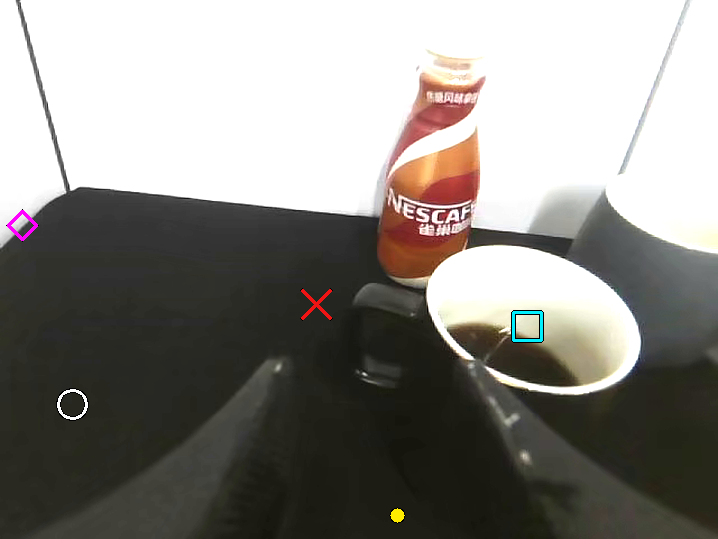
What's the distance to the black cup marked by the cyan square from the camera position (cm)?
24.6 centimeters
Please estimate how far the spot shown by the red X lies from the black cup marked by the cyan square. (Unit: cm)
13.0 centimeters
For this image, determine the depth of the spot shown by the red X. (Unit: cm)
32.9 centimeters
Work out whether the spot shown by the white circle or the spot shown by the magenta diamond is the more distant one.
the spot shown by the magenta diamond
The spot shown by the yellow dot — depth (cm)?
22.9 centimeters
